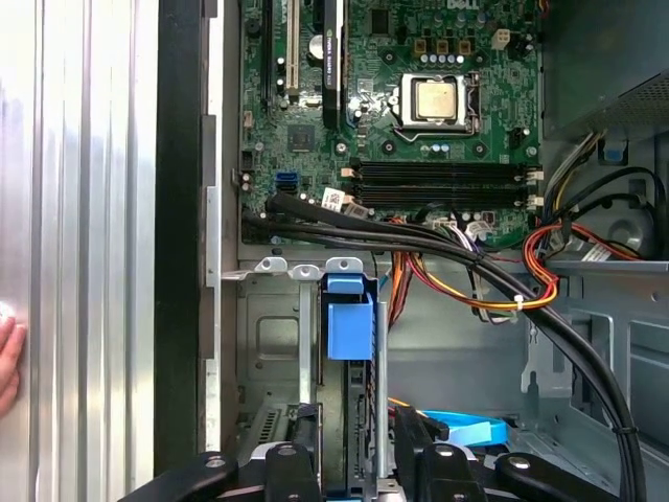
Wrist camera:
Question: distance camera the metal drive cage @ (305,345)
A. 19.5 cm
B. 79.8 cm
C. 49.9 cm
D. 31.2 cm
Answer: A

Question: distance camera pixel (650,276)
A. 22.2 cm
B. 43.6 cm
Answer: A

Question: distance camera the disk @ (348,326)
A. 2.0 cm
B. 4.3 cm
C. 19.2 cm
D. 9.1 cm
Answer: C

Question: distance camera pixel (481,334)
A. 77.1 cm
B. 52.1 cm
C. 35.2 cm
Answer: C

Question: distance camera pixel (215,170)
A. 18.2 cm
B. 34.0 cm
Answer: A

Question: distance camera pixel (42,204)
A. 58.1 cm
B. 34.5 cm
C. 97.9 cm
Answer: B

